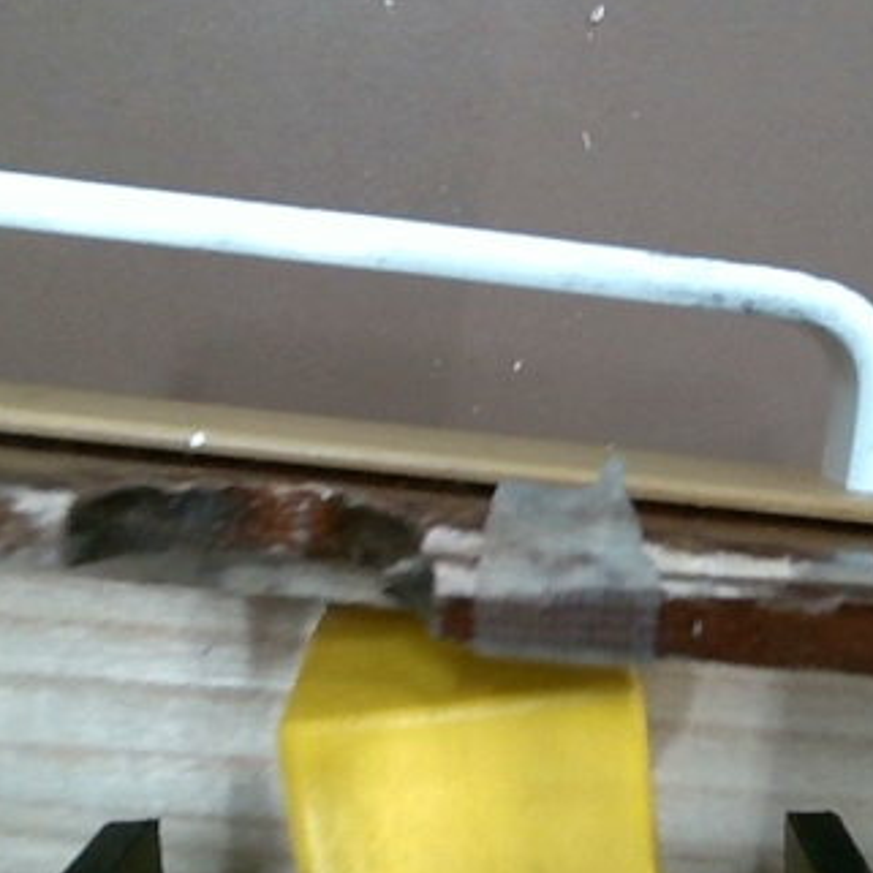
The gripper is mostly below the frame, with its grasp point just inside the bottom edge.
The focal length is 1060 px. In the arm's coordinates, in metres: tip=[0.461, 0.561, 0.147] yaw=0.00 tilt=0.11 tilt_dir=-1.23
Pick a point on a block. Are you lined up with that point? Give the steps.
Block: pixel (471, 822)
Spot straight below the gripper: (476, 833)
Gap right in the picture ~ 0.000 m
Gap up in the picture ~ 0.016 m
Picture right, in the arm's axes = (cos(yaw), sin(yaw)) = (cos(0.00), sin(0.00)) = (1.000, 0.000)
Picture up, in the arm's axes = (-sin(yaw), cos(yaw)) = (0.000, 1.000)
Move = gap right * picture right + gap up * picture up = 0.000 * (1.000, 0.000) + 0.016 * (0.000, 1.000) = (0.000, 0.016) m
Goal = tip + move = (0.461, 0.561) + (0.000, 0.016) = (0.461, 0.577) m
Length of the move = sqrt(0.000**2 + 0.016**2) = 0.016 m
Lined up (within 0.02 m)? 0.016 < 0.02, so yes
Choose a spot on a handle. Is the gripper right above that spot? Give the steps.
Handle: pixel (308, 237)
Spot straight below the gripper: (476, 833)
Gap right in the picture ~ -0.021 m
Gap up in the picture ~ 0.091 m
Picture right, in the arm's axes = (cos(yaw), sin(yaw)) = (cos(0.00), sin(0.00)) = (1.000, 0.000)
Picture up, in the arm's axes = (-sin(yaw), cos(yaw)) = (0.000, 1.000)
Move = gap right * picture right + gap up * picture up = -0.021 * (1.000, 0.000) + 0.091 * (0.000, 1.000) = (-0.021, 0.091) m
Goal = tip + move = (0.461, 0.561) + (-0.021, 0.091) = (0.440, 0.652) m
Length of the move = sqrt((-0.021)**2 + 0.091**2) = 0.093 m
Lined up (within 0.02 m)? 0.093 >= 0.02, so no
